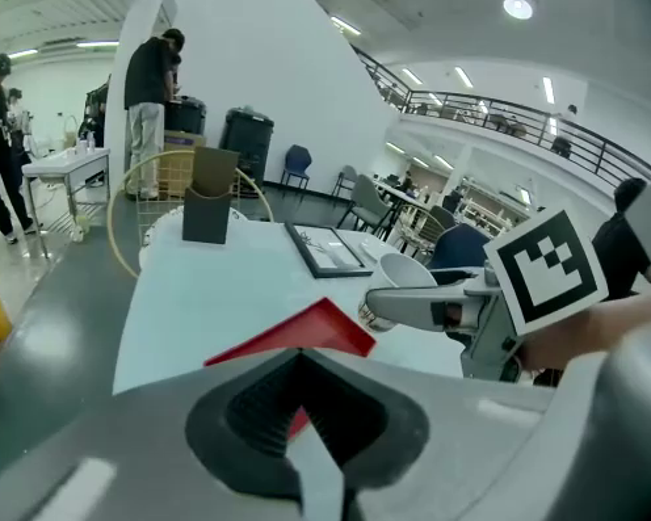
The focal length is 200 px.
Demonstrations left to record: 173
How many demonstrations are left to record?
There are 173 demonstrations left to record.
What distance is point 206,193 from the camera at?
12.3 inches
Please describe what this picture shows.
The picture shows a wide-angle view of a large indoor space, with gripper fingers in the foreground and a table holding several objects, including a framed item and a cup.
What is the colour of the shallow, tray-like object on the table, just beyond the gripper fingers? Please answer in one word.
Red
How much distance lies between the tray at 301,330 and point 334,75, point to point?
143.9 inches
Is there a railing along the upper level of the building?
Yes, a railing runs along the upper level.
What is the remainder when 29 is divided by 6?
The remainder is 5.
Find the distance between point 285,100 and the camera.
91.3 inches
